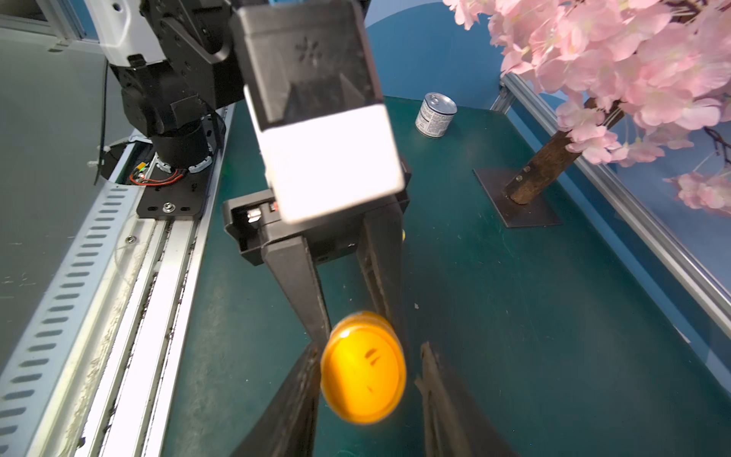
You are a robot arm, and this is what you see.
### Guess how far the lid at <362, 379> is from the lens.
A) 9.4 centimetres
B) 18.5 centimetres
A

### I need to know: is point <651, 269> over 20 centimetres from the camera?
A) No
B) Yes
B

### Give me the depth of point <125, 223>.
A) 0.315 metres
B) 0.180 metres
A

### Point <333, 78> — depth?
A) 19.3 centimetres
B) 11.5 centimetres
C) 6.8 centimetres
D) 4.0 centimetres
C

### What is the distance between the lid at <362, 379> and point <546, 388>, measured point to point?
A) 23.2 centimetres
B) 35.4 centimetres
B

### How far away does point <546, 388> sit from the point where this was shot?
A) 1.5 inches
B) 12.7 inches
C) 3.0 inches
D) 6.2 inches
B

